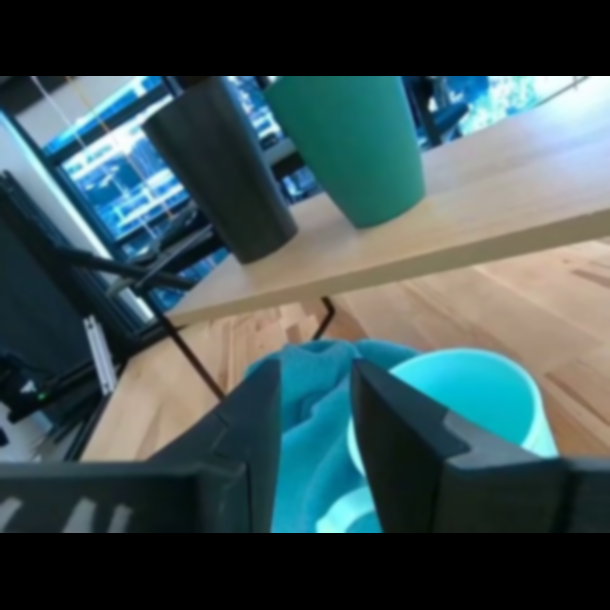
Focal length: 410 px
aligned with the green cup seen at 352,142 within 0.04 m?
No

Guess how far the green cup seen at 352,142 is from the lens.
0.241 m

